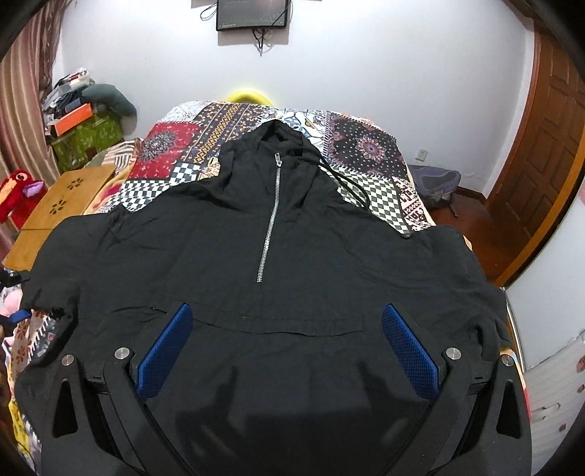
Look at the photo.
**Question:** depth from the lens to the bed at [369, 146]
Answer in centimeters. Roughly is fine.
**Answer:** 59

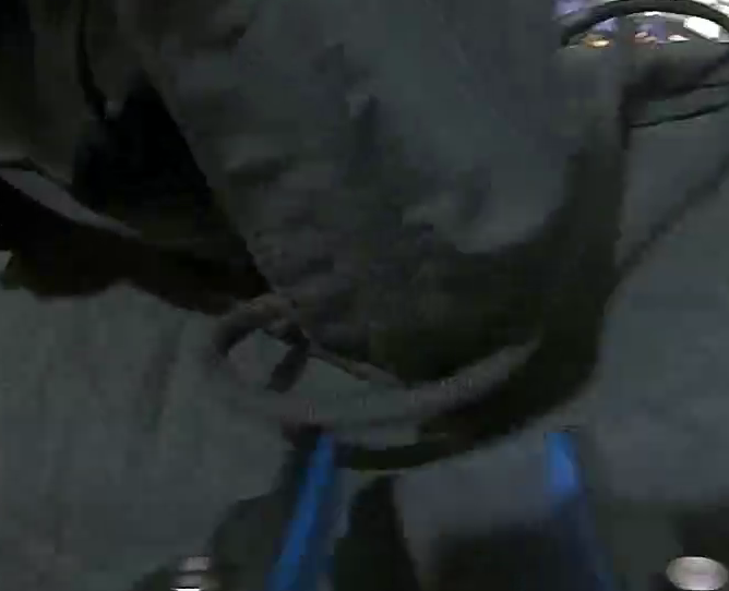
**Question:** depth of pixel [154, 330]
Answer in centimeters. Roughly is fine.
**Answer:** 21

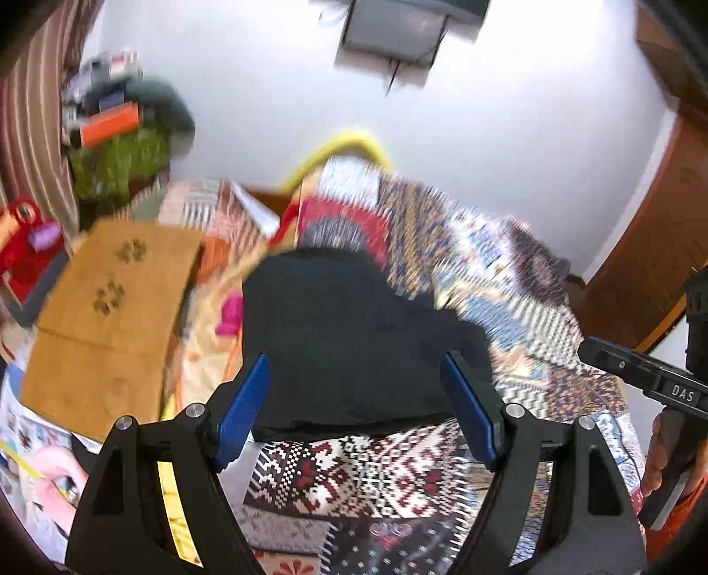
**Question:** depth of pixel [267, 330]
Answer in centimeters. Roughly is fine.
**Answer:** 26

